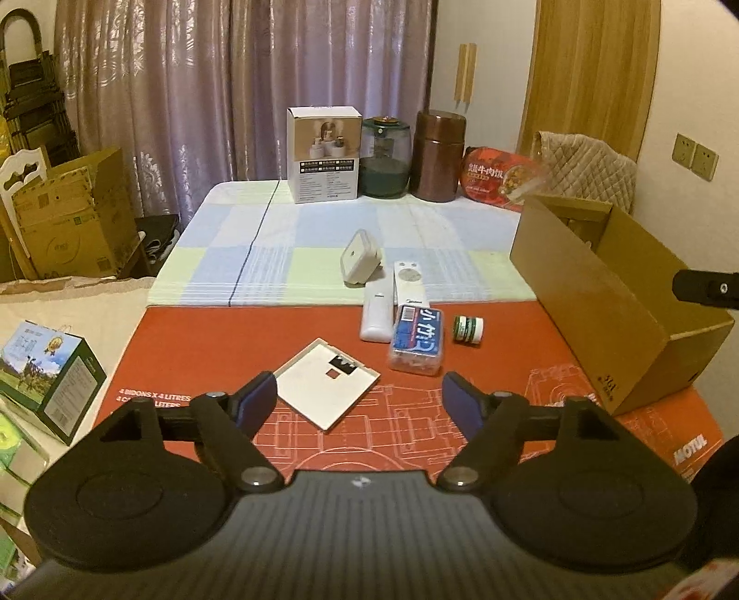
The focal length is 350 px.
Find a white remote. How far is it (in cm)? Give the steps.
Location: (378, 317)
Endpoints: (364, 302), (393, 305)
Span in the image = √((393 − 364)² + (305 − 302)²) = 29 px
Physical span ≈ 3.7 cm
Distance from the camera = focal length × physical span ÷ span in the image = 350 × 3.7 ÷ 29 = 44.7 cm
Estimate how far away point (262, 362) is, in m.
0.368
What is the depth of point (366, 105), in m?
1.382
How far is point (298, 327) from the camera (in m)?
0.417
